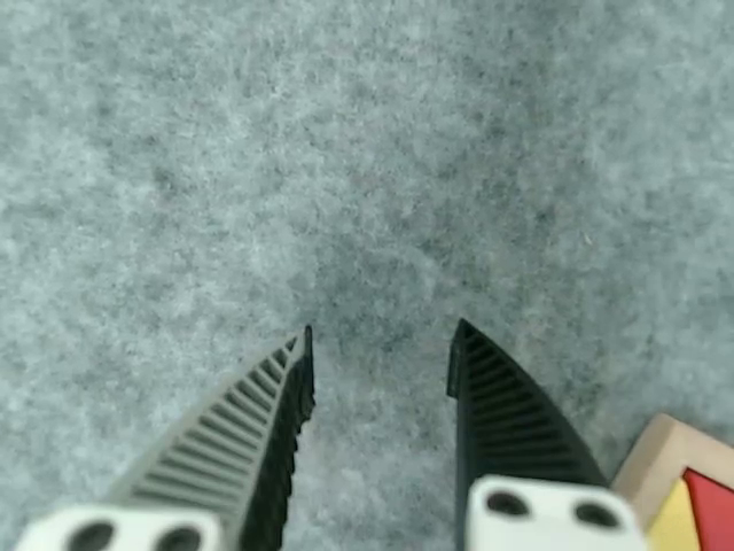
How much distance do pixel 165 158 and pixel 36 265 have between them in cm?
4.0

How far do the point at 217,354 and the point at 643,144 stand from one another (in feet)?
0.407

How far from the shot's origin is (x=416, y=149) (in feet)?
0.429

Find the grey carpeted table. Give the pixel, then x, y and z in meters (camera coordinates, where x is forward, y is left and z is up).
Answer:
(345,138), at (0.128, 0.005, 0.034)

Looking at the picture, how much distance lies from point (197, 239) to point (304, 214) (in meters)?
0.027

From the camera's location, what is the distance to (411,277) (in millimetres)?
135

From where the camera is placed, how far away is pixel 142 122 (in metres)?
0.121

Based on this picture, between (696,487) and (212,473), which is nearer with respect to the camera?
(212,473)

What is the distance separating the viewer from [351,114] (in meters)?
0.128

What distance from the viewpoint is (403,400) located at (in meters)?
0.140

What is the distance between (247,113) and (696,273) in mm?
128

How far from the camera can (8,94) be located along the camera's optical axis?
0.385 feet

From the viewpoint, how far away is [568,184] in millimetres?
137

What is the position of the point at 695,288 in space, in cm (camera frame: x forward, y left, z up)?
(14.6, -9.2, -0.3)

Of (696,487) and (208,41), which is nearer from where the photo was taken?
(208,41)

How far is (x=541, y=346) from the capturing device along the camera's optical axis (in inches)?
5.62

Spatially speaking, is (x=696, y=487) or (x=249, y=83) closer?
(x=249, y=83)

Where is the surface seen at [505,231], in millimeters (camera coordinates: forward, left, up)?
(136, -37, 12)
